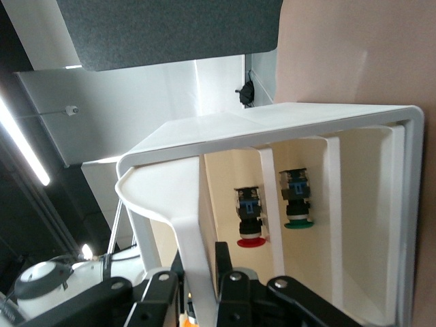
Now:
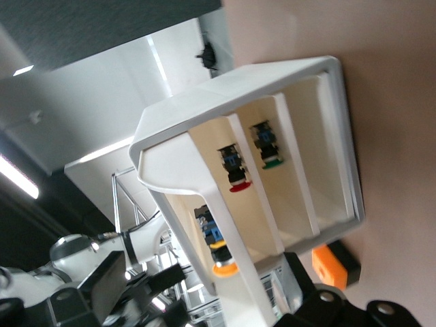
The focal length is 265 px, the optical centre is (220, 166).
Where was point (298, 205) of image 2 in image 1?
[320, 285]
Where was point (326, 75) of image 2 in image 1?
[402, 129]
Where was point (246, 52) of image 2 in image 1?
[292, 89]
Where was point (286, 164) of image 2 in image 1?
[317, 229]
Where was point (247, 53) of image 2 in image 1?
[293, 90]
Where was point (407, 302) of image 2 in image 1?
out of view
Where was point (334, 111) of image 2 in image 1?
[402, 178]
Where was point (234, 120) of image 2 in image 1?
[266, 157]
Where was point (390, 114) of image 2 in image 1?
out of view
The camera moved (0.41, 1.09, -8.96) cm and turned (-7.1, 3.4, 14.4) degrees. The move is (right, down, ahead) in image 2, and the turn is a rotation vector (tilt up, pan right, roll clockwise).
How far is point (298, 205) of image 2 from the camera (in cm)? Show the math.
In image 1: (320, 285)
Lens distortion: small
Without the rotation = (320, 285) rotated by (7.1, -3.4, -14.4) degrees = (320, 221)
Parallax in x = 320 - 298 = 22 px
Pixels from centre = 320 - 220 = 100 px
Depth = (focal length * move right - pixels from centre * move ahead) / parallax = (265 * 0.41 - 100 * (-8.96)) / 22 = (108.65 - (-896)) / 22 = 1004.65 / 22 = 45.7 cm
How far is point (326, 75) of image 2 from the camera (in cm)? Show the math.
In image 1: (402, 129)
Lens distortion: small
Without the rotation = (402, 129) rotated by (7.1, -3.4, -14.4) degrees = (367, 54)
Parallax in x = 367 - 326 = 41 px
Pixels from centre = 367 - 220 = 147 px
Depth = (focal length * move right - pixels from centre * move ahead) / parallax = (265 * 0.41 - 147 * (-8.96)) / 41 = (108.65 - (-1317.12)) / 41 = 1425.77 / 41 = 34.8 cm
